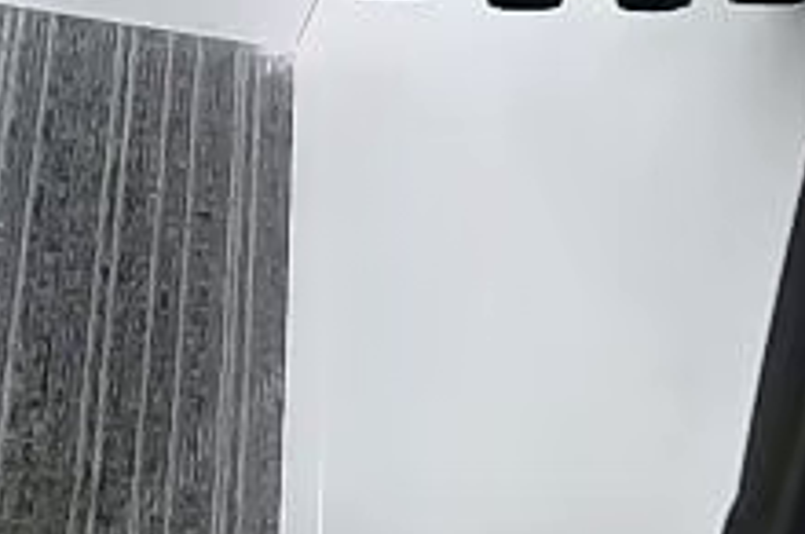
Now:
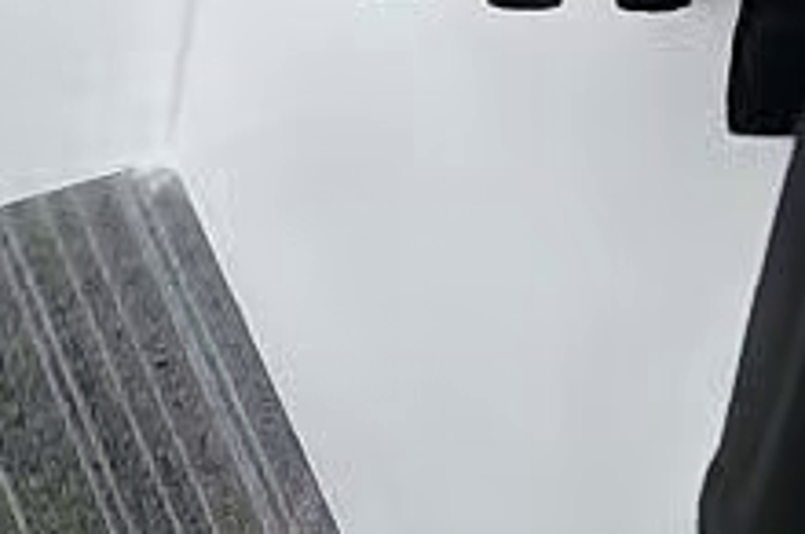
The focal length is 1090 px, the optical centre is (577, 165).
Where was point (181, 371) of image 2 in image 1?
[215, 228]
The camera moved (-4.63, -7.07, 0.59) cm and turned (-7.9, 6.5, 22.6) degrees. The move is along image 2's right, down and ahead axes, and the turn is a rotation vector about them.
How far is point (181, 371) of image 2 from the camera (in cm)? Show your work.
Match in image 1: (215, 228)
Lens distortion: small
Without the rotation = (215, 228) rotated by (7.9, -6.5, -22.6) degrees = (103, 245)
Parallax in y = 245 - 371 = -126 px
Pixels from centre = 245 - 165 = 80 px
Depth = (focal length * move down - pixels from centre * move ahead) / parallax = (1090 * (-7.07) - 80 * 0.59) / (-126) = (-7706.3 - 47.2) / (-126) = -7753.5 / (-126) = 61.5 cm
